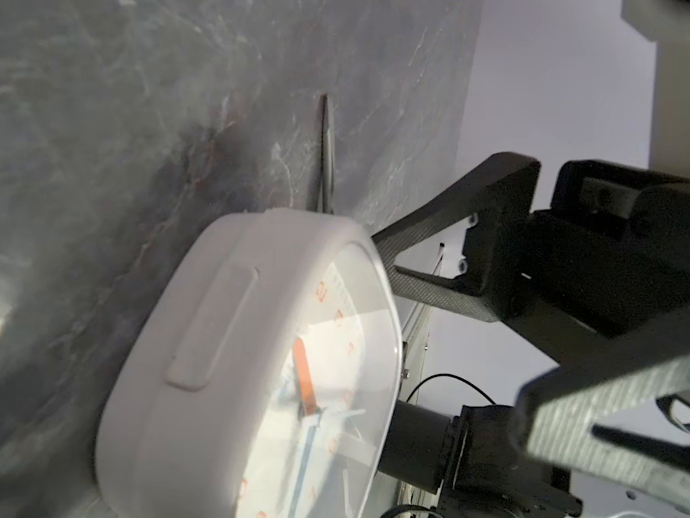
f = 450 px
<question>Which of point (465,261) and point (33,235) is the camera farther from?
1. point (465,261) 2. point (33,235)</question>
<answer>1</answer>
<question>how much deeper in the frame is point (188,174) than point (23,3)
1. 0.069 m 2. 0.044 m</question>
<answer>2</answer>
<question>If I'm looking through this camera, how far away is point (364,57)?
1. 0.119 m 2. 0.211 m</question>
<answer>2</answer>
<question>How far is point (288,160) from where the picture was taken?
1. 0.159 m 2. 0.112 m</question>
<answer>1</answer>
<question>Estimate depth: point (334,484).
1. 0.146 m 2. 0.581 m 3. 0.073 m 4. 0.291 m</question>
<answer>1</answer>
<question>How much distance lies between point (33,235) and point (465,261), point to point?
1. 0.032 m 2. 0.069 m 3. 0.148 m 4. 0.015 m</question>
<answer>3</answer>
